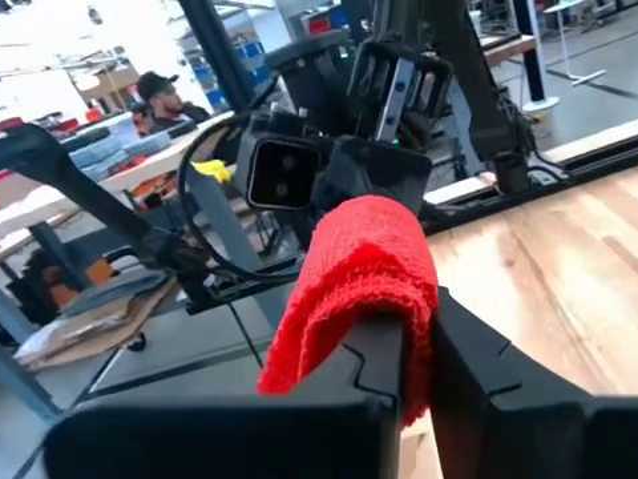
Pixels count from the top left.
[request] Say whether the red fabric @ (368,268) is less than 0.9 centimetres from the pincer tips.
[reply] No.
